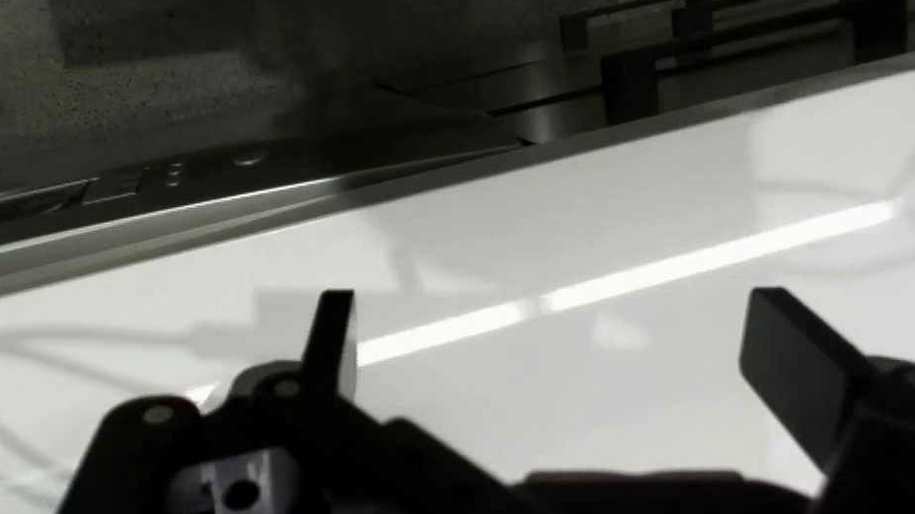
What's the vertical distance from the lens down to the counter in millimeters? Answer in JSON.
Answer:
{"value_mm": 323}
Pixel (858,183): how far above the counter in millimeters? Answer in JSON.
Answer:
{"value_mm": 0}
